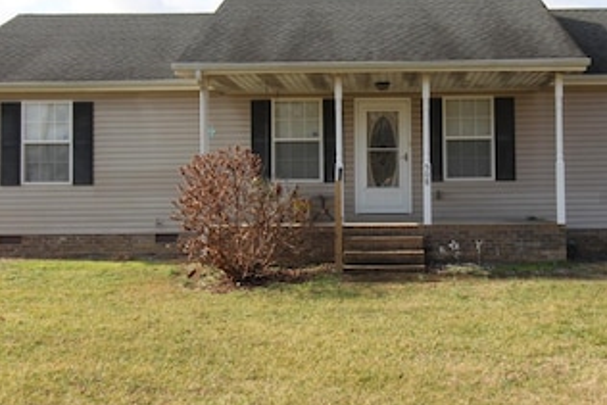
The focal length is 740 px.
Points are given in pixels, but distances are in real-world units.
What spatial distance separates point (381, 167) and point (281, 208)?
3208mm

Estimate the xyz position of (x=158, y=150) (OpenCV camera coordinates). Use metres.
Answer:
(-2.39, -0.88, 12.66)

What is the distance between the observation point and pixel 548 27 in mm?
11291

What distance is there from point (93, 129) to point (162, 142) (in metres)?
1.17

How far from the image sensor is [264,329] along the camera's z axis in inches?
272

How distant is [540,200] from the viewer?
1196cm

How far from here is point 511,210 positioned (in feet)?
39.4

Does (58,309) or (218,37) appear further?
(218,37)

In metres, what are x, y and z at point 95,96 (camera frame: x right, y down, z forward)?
(-3.45, -1.78, 12.73)

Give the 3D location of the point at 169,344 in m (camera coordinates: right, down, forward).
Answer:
(-1.09, 1.17, 6.38)

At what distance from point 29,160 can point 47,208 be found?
34.0 inches

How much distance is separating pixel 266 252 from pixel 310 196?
297cm

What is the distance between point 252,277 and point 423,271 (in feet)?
7.69

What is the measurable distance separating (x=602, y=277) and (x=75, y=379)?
22.2 feet

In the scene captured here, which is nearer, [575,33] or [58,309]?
[58,309]

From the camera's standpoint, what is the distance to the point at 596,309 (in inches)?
288

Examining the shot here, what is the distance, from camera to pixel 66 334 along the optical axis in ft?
22.4

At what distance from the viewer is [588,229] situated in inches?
468

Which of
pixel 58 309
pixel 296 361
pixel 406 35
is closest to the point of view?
pixel 296 361

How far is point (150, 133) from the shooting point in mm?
12697

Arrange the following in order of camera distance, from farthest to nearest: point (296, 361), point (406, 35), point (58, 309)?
point (406, 35), point (58, 309), point (296, 361)

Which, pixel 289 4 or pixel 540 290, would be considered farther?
pixel 289 4

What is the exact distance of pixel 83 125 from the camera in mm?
12756
